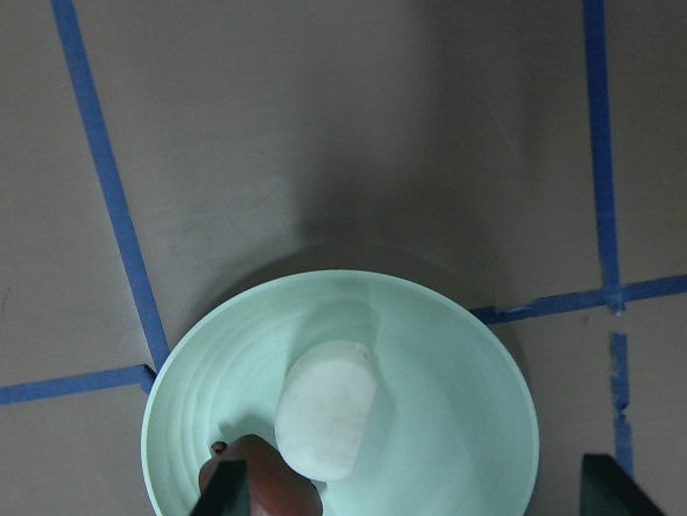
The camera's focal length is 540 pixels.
Can you tell me whether the plate at (459, 406) or the white bun at (328, 410) is farther from the gripper's fingertips?
Answer:
the plate
Which lateral direction should the end effector move to line up with the brown bun at (265, 504)?
Answer:
left
To get to the white bun at (328, 410), what vertical direction in the photo does the brown bun at (265, 504) need to move in?
Answer:
up
